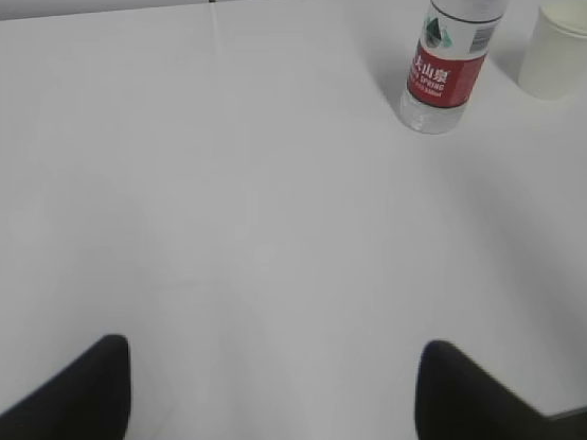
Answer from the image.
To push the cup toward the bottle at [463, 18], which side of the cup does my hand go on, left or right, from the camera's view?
right

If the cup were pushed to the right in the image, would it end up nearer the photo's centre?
no

